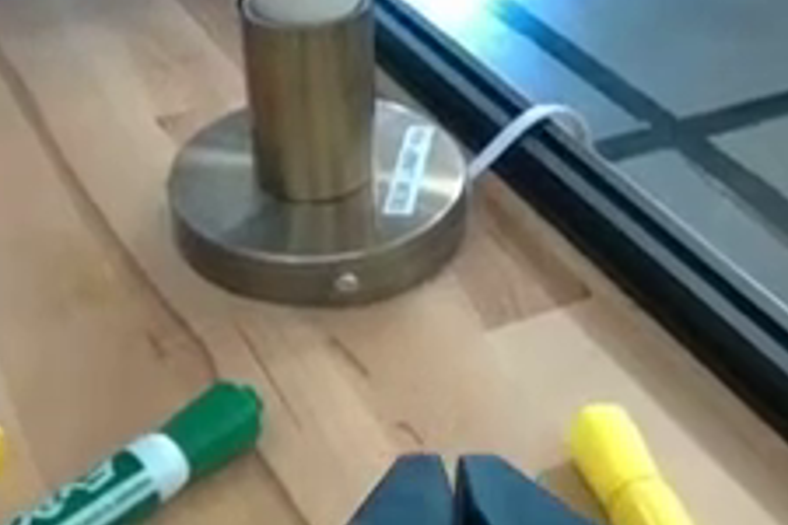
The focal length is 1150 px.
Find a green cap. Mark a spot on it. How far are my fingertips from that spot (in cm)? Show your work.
Where the fingertips would meet: at (470, 515), depth ≈ 10.9 cm
Green cap: at (215, 428), depth ≈ 29.3 cm
Forward = object depth - fingertip depth = 29.3 - 10.9 = 18.4 cm
Right of the fingertips ≈ -4.7 cm
Down from the fingertips ≈ 0.9 cm
Straight-line distance = √(forward² + right² + down²) = √(18.4² + (-4.7)² + 0.9²) = 19.0 cm
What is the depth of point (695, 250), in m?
0.35
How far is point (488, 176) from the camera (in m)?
0.41
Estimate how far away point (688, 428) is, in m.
0.32
